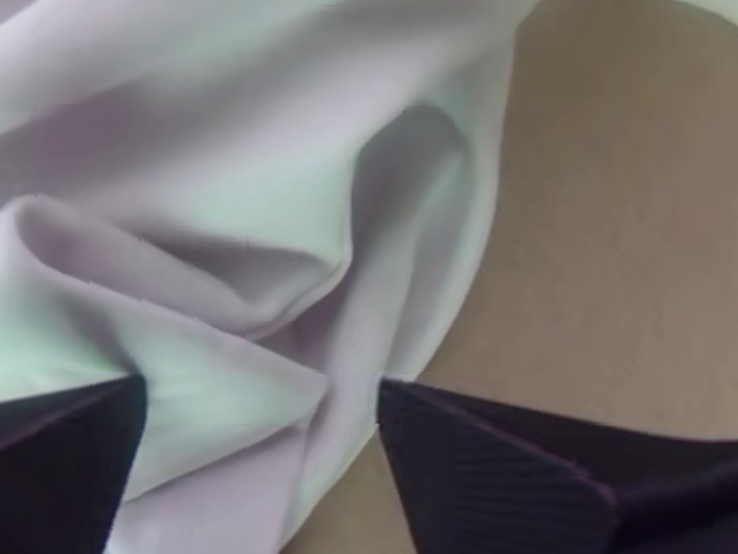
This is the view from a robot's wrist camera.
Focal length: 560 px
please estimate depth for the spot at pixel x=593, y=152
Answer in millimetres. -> Around 178 millimetres.
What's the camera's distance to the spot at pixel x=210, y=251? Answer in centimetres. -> Around 11.4 centimetres.
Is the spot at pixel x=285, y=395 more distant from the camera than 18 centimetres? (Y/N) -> N.
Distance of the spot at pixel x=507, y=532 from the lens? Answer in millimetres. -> Around 67 millimetres.
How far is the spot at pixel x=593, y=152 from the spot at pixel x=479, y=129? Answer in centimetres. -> Around 6.1 centimetres.
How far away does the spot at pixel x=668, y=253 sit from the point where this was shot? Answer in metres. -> Around 0.186 metres.
